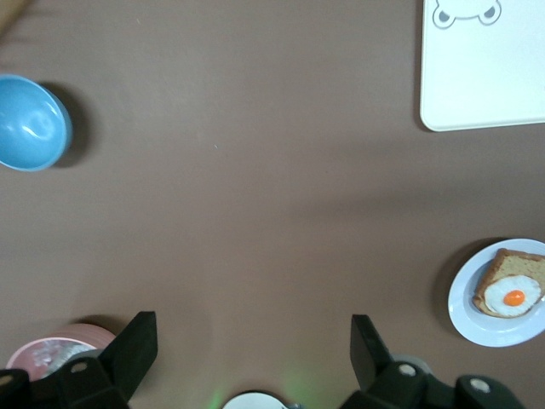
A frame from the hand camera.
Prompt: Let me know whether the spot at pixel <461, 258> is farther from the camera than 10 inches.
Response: Yes.

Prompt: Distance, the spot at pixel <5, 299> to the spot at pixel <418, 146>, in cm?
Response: 79.6 centimetres.

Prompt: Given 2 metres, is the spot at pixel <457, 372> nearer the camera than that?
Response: Yes.

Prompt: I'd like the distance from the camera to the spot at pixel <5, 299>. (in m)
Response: 0.611 metres.

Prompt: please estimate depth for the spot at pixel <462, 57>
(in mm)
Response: 519 millimetres.

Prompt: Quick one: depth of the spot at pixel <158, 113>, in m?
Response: 0.532 metres.

